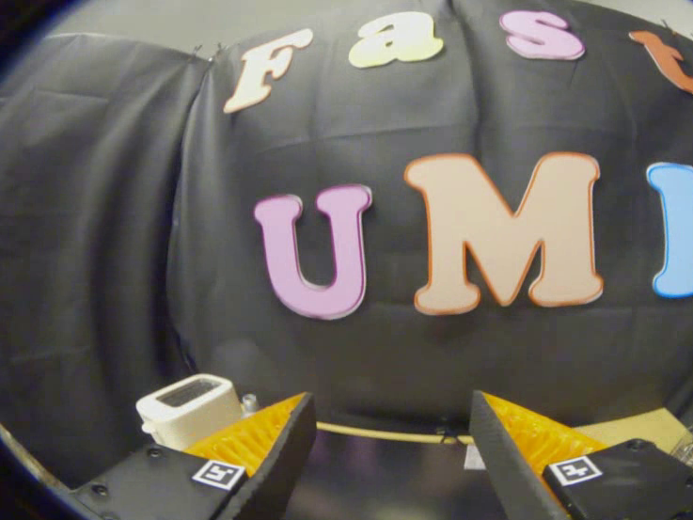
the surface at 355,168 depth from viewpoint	58.5 centimetres.
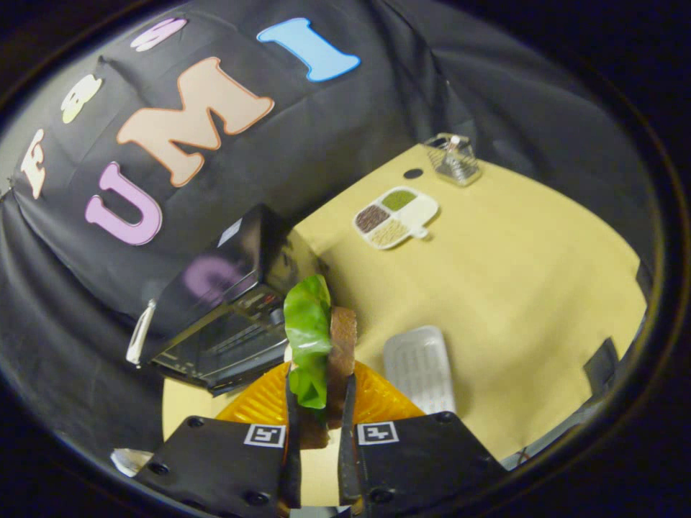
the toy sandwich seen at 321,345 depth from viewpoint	10.8 centimetres.
